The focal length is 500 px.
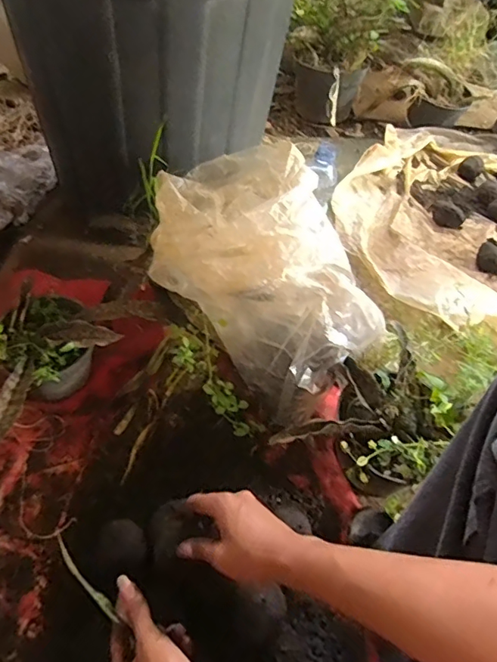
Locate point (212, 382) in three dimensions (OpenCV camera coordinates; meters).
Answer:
(-0.048, 0.062, 0.665)

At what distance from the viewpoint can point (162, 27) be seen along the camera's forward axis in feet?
1.82

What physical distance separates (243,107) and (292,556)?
0.59 metres

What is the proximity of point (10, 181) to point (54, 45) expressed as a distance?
40.0 centimetres

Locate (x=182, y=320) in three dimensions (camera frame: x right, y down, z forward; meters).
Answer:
(-0.096, -0.019, 0.725)

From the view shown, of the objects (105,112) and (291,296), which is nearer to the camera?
(291,296)

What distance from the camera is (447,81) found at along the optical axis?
3.752ft

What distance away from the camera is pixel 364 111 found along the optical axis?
125.1cm

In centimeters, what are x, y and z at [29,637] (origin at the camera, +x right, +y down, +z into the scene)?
(-23.4, 32.1, 57.9)

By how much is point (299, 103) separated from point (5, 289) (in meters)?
0.86

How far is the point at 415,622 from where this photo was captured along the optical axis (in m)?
0.38

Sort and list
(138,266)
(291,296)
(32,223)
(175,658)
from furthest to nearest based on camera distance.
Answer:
(32,223)
(138,266)
(291,296)
(175,658)

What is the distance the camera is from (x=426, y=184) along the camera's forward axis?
1.10 metres

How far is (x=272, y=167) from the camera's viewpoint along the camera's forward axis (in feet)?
2.17

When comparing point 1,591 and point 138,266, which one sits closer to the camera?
point 1,591

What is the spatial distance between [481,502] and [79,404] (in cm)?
51.9

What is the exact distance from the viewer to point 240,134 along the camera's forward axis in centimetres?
75.3

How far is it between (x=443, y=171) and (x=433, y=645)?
39.91 inches

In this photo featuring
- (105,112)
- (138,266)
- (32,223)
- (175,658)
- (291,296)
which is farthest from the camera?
(32,223)

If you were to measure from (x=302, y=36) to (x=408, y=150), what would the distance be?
14.48 inches

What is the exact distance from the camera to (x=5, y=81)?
1.17 meters

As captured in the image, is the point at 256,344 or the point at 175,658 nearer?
the point at 175,658

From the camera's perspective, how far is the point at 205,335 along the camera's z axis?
719mm
